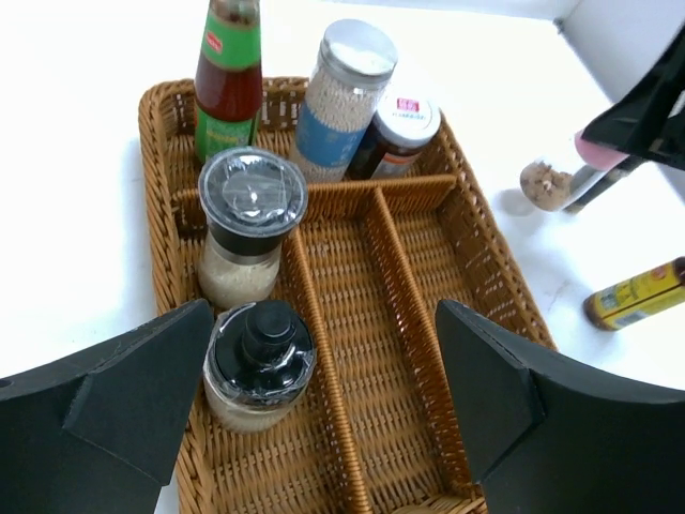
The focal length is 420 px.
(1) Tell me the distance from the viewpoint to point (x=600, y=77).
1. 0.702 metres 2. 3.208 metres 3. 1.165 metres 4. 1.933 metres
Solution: 1
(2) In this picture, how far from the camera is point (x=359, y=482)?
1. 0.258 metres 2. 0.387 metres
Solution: 1
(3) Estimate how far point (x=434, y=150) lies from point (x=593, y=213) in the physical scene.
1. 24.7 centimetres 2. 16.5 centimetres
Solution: 1
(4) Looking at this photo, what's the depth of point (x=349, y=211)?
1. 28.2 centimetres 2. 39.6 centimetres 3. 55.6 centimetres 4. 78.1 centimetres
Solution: 2
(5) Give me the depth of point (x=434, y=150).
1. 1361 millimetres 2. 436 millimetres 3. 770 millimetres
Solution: 2
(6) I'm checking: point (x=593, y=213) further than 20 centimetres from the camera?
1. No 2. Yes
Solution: 2
